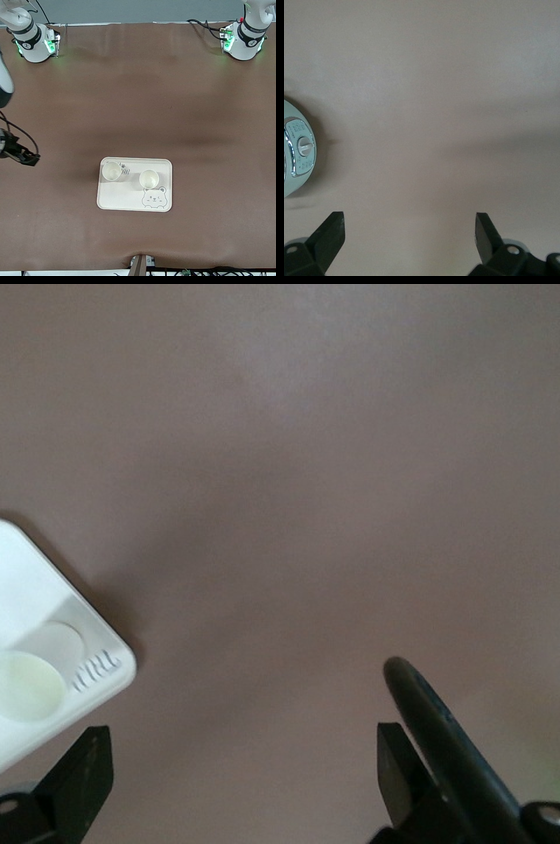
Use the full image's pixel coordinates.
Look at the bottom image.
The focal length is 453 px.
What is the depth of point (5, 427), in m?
0.41
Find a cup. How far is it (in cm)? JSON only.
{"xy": [20, 687], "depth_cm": 41.3}
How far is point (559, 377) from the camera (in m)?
0.42
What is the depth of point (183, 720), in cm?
51.5
